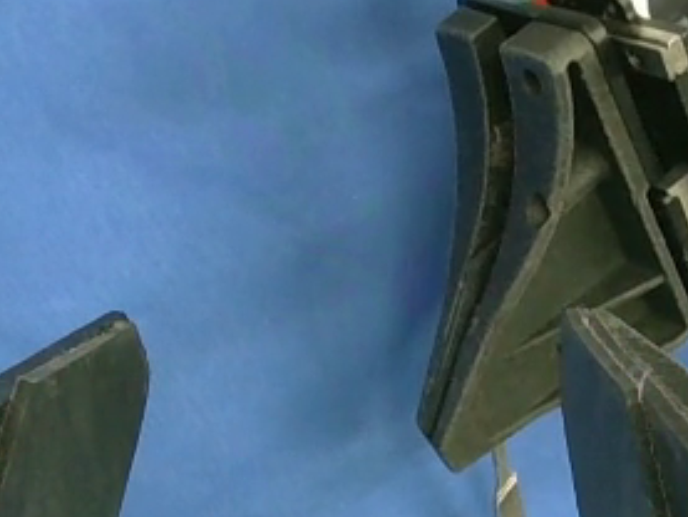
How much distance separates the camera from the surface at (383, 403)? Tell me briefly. Around 31.5 cm.
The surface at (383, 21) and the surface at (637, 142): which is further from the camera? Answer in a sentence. The surface at (383, 21) is further away.
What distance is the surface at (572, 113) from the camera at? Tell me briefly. 22.8 cm.
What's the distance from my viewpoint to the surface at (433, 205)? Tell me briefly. Somewhere near 33.3 cm.
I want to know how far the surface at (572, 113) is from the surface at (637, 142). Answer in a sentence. I'd say 2.2 cm.
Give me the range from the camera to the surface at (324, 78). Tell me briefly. About 32.6 cm.
